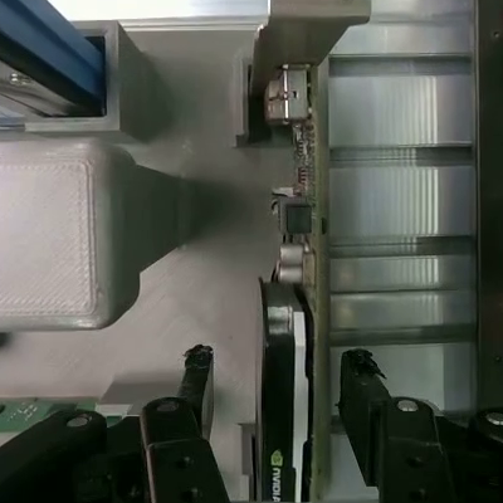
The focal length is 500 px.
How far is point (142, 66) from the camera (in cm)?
19.8
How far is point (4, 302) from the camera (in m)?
0.070
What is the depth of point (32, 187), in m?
0.070
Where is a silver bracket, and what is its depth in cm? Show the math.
Position in the image: (312, 11)
Endpoints: (267, 19), (359, 23)
Size in the image = √((359 - 267)² + (23 - 19)²) = 92 px
Actual size ≈ 1.8 cm
Distance = focal length · actual size / size in the image = 500 · 1.8 / 92 = 9.8 cm
